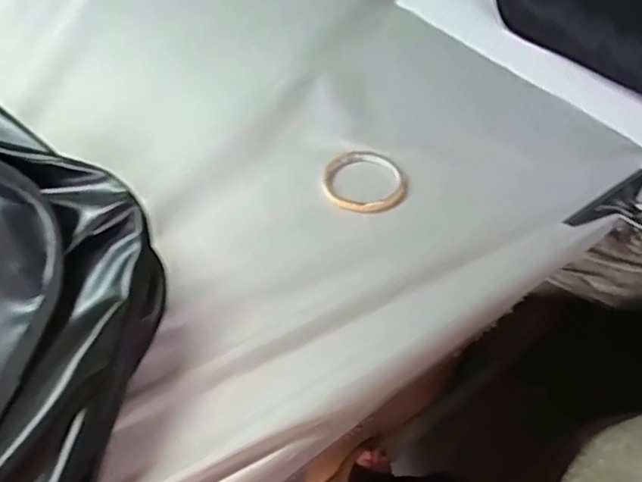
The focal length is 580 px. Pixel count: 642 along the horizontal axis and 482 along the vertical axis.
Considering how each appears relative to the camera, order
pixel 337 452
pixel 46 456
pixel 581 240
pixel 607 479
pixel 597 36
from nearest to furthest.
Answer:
pixel 46 456 → pixel 607 479 → pixel 581 240 → pixel 597 36 → pixel 337 452

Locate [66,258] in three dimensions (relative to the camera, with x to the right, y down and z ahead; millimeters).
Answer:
(-188, 13, 428)

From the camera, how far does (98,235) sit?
437 millimetres

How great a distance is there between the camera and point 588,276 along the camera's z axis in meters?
0.91

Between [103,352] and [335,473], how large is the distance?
0.67 m

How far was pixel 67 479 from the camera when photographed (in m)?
0.35

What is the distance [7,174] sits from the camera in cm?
42.5

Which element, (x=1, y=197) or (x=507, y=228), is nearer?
(x=1, y=197)

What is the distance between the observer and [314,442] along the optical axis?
444 millimetres

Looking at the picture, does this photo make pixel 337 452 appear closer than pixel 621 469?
No

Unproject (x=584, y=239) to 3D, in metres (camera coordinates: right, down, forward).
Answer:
(0.303, -0.002, 0.668)

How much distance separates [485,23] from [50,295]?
0.73 m

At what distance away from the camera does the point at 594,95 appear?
0.74 meters

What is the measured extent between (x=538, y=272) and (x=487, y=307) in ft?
0.35

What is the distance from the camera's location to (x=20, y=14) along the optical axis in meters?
0.80

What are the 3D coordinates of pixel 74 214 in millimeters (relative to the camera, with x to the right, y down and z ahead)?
(-184, -20, 435)

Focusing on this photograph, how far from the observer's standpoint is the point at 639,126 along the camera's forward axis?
72.6 cm

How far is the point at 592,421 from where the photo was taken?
108.9cm

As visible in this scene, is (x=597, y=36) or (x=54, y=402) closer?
(x=54, y=402)

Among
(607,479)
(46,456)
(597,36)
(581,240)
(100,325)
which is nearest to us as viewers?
(46,456)

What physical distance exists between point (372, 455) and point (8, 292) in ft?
2.40

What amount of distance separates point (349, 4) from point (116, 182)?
56.9 centimetres

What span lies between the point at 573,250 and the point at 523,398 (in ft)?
1.77
